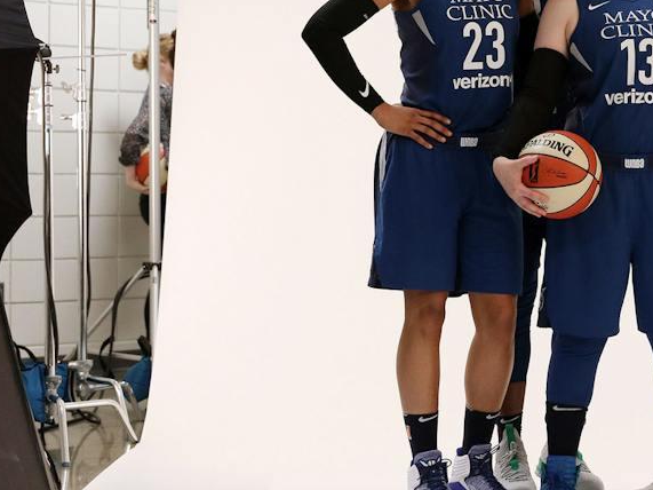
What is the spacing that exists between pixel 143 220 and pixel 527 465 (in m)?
3.48

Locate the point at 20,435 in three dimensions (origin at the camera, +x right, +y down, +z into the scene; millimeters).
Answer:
(-585, 365, 2948)

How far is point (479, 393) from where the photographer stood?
3330 mm

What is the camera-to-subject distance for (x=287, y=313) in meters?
4.72

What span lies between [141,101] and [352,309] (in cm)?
227

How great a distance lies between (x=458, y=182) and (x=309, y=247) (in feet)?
5.19

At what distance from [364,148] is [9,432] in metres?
2.17

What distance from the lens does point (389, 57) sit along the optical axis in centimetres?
491

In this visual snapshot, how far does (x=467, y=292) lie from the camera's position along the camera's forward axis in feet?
10.9

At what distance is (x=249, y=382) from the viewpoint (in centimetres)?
456

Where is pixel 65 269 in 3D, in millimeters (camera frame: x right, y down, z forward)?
(-1116, 101, 6528)

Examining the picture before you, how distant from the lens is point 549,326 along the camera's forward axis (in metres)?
3.16

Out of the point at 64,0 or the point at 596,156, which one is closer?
the point at 596,156

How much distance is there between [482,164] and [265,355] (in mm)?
1582

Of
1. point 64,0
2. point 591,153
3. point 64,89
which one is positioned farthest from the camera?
point 64,0

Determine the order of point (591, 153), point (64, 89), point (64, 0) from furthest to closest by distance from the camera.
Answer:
point (64, 0)
point (64, 89)
point (591, 153)

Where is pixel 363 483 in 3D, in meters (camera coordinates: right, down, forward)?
(0.10, 0.62, 3.87)

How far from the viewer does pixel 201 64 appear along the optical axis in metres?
4.92

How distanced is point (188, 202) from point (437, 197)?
5.62 feet

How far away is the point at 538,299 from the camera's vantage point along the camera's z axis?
3.96m

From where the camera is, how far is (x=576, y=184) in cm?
293

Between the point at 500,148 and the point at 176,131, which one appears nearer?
the point at 500,148

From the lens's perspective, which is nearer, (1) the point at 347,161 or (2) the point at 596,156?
(2) the point at 596,156
